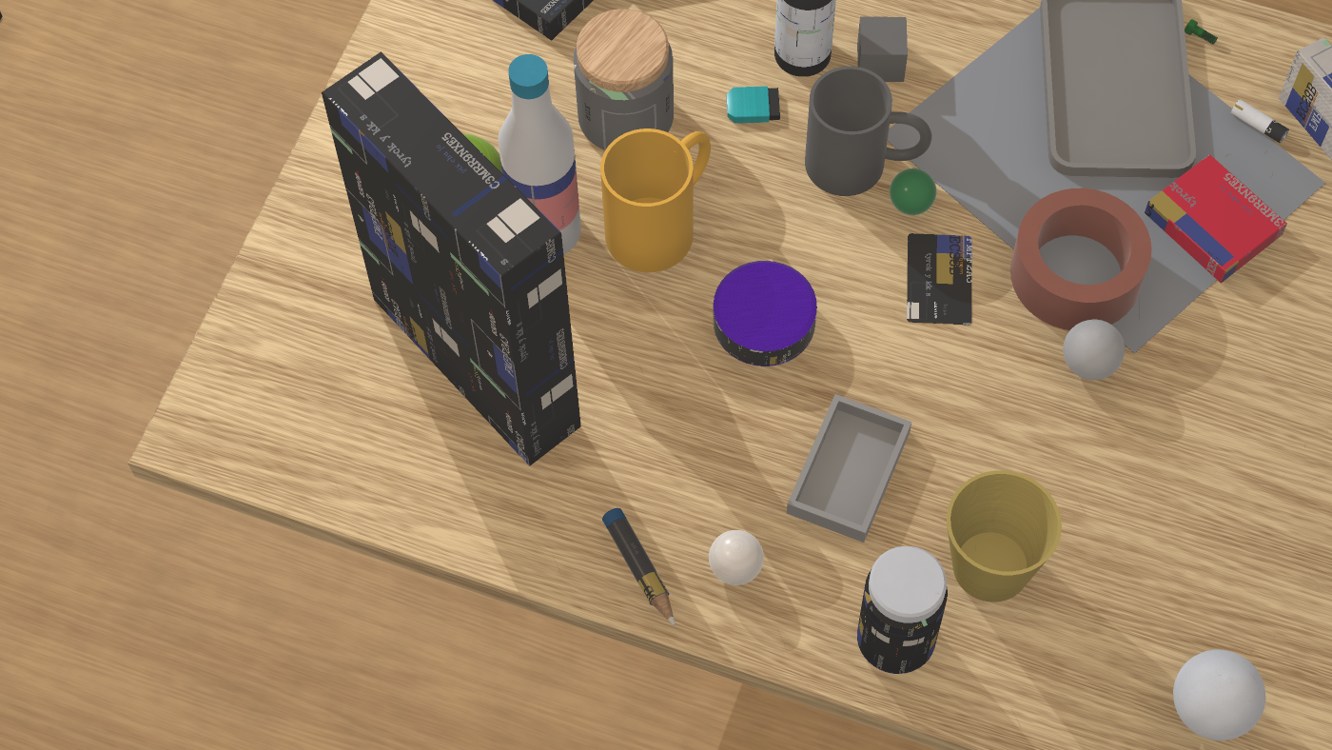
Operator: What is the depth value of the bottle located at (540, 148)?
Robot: It's roughly 1.79 m from the lens.
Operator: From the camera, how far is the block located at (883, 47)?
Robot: Roughly 1.97 m from the viewpoint.
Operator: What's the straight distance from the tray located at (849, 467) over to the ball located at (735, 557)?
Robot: Close to 0.14 m.
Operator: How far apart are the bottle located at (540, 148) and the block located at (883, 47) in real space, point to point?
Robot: I get 0.36 m.
